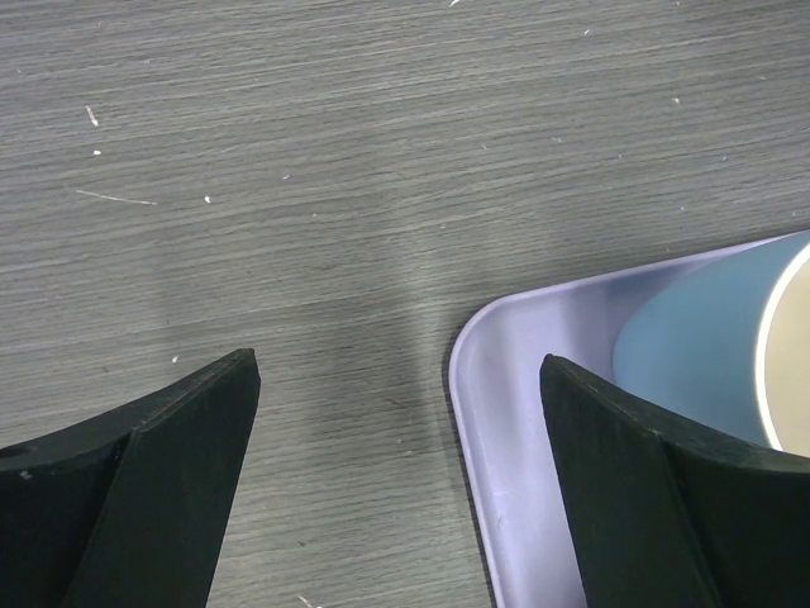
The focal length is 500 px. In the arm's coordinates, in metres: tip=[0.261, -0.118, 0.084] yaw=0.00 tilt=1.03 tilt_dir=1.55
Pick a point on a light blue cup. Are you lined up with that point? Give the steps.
Light blue cup: pixel (690, 354)
Where the gripper would land if it went straight down: (392, 367)
Gap right in the picture ≈ 0.087 m
Gap up in the picture ≈ 0.003 m
Picture right, in the arm's axes = (cos(yaw), sin(yaw)) = (cos(0.00), sin(0.00)) = (1.000, 0.000)
Picture up, in the arm's axes = (-sin(yaw), cos(yaw)) = (0.000, 1.000)
Move = gap right × picture right + gap up × picture up = 0.087 × (1.000, 0.000) + 0.003 × (0.000, 1.000) = (0.087, 0.003) m
New position = tip + move = (0.261, -0.118) + (0.087, 0.003) = (0.348, -0.115) m
Distance to move = √(0.087² + 0.003²) = 0.087 m
Lined up (within 0.02 m)? 0.087 ≥ 0.02, so no
